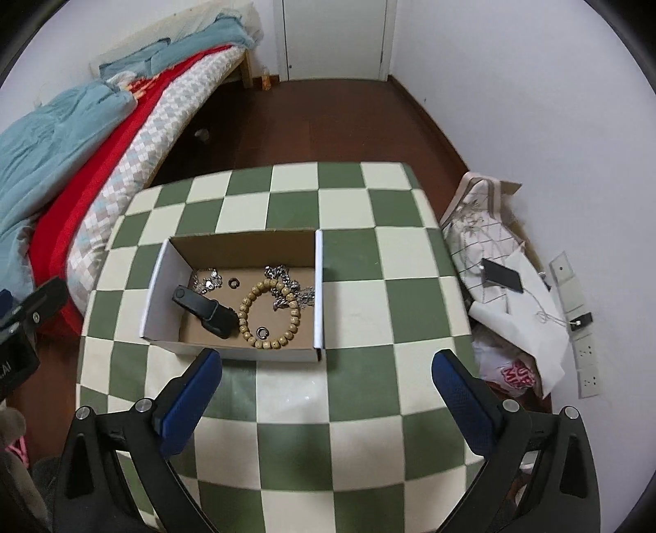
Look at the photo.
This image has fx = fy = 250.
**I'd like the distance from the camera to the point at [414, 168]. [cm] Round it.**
107 cm

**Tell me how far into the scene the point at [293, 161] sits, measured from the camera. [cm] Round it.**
107 cm

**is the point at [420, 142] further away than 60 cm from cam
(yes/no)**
yes

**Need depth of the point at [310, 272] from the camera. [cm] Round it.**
30 cm

